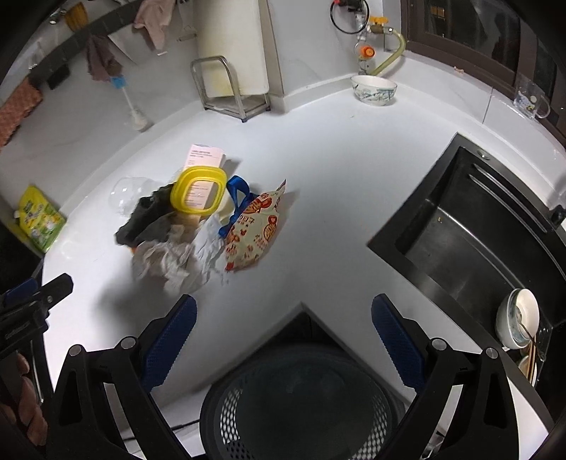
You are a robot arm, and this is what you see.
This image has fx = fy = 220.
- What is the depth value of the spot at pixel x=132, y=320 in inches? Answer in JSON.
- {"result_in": 8.5}
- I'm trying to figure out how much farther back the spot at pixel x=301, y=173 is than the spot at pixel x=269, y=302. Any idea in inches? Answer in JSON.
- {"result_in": 3.7}
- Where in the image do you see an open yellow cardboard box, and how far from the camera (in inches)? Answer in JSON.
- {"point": null, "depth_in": null}
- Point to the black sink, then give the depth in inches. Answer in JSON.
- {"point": [471, 230], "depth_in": 16.4}
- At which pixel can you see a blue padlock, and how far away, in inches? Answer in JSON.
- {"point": null, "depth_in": null}
